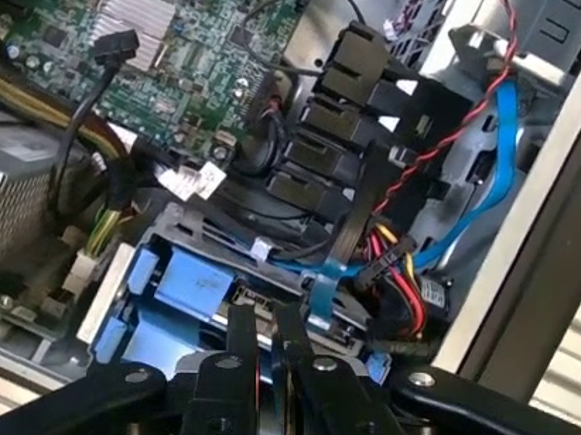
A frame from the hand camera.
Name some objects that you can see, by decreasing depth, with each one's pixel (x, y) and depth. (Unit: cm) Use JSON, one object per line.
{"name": "black power connector", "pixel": [118, 48], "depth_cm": 29.8}
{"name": "blue flat cable", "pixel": [506, 109], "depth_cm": 23.1}
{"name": "silver metal bracket", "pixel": [474, 47], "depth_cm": 22.4}

